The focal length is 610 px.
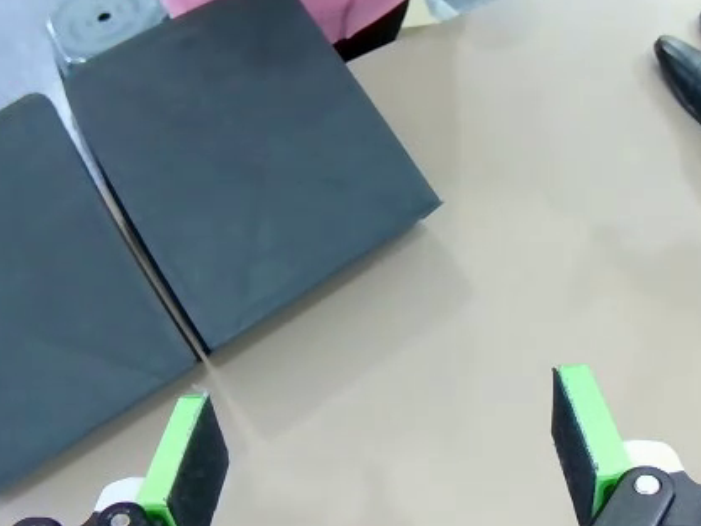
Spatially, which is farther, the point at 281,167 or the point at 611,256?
the point at 611,256

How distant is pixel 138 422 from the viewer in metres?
0.458

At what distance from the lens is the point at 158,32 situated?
46.4 cm

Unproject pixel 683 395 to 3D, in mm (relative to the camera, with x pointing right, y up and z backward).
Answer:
(298, -124, -488)

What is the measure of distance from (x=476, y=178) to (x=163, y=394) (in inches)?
13.48

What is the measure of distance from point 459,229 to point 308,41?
21.4cm

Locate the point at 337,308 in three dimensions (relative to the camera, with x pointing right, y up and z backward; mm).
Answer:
(-11, -38, -507)

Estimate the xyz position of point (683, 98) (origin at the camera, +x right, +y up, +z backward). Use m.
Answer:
(0.386, 0.188, -0.618)

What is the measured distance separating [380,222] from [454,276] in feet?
0.318

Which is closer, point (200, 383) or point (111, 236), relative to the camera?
point (111, 236)

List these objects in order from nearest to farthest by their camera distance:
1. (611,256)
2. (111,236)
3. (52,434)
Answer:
(52,434) → (111,236) → (611,256)

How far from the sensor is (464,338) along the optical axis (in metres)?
0.503

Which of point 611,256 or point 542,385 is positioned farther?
point 611,256

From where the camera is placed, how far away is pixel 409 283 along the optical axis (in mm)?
521

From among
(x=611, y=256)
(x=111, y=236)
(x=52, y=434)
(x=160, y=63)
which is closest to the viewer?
(x=52, y=434)

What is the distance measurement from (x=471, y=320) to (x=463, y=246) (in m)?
0.070

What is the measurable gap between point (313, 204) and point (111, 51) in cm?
21.0

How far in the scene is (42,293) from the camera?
40.3cm

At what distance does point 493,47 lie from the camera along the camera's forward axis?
25.37 inches

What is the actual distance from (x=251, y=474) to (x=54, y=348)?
0.174 meters

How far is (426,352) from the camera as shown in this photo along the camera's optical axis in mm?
496

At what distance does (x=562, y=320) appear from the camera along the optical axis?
1.687ft

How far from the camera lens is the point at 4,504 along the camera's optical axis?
1.367 ft
